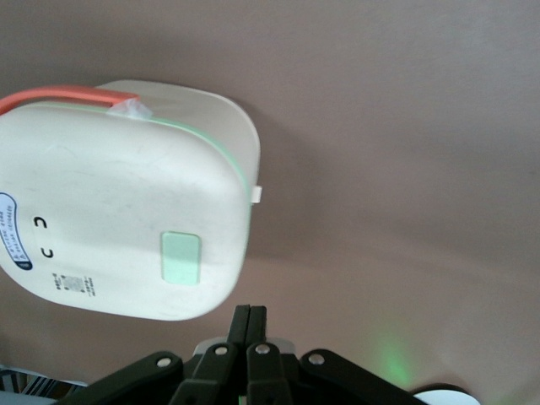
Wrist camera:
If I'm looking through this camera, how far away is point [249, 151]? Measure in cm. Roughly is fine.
29 centimetres or so.
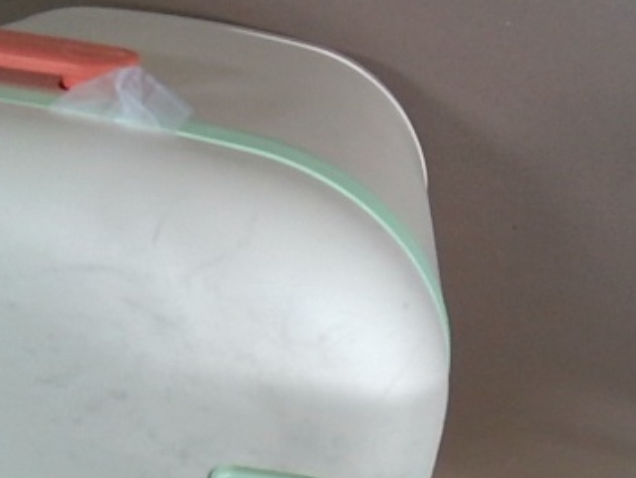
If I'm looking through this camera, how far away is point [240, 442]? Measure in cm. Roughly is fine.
14 centimetres or so.
